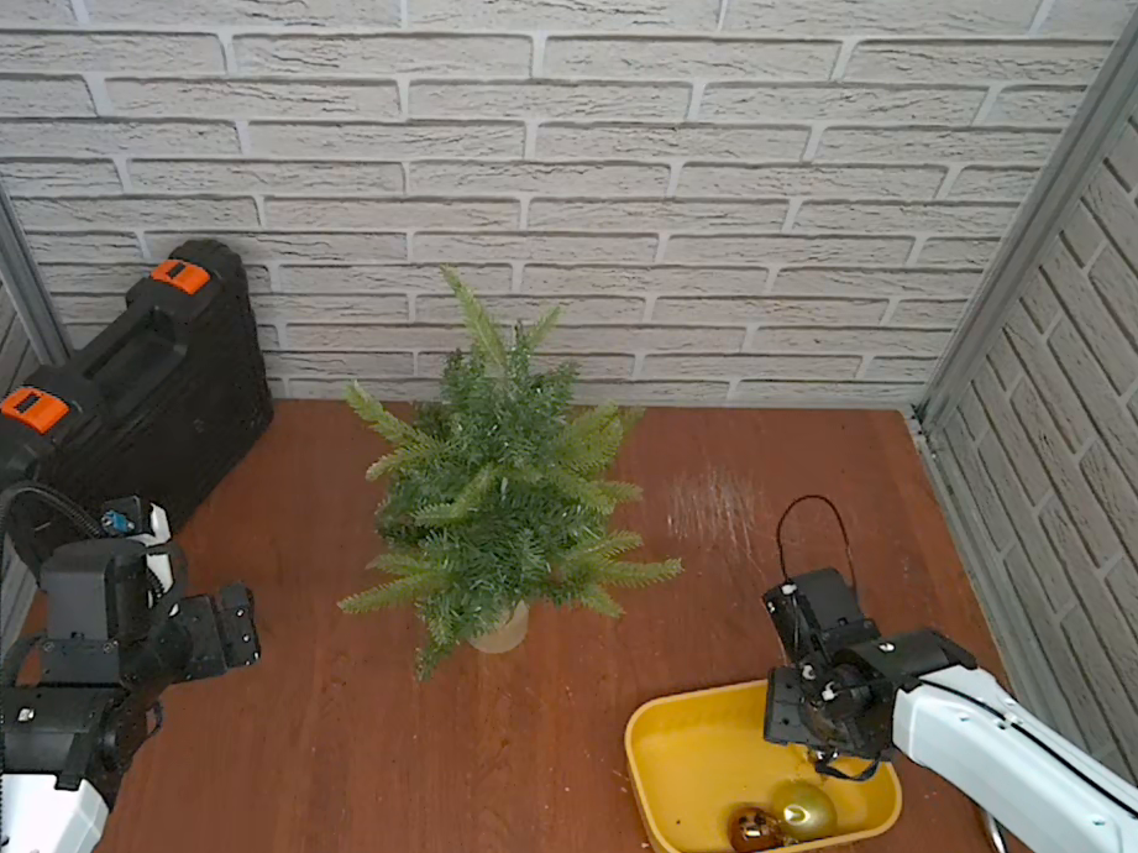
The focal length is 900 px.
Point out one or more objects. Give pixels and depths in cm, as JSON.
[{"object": "beige tree pot", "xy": [513, 631], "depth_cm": 97.0}, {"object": "small green christmas tree", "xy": [487, 506], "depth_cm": 82.8}, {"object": "black plastic tool case", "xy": [155, 402], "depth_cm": 93.5}]
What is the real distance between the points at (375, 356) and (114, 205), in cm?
36.9
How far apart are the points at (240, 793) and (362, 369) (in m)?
0.585
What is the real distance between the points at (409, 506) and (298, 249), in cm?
40.4
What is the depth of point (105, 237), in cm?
106.8
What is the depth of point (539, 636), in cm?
100.4
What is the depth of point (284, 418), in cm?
122.1
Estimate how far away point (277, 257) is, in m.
1.097
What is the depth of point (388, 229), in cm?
106.8
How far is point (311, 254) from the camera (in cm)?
109.6
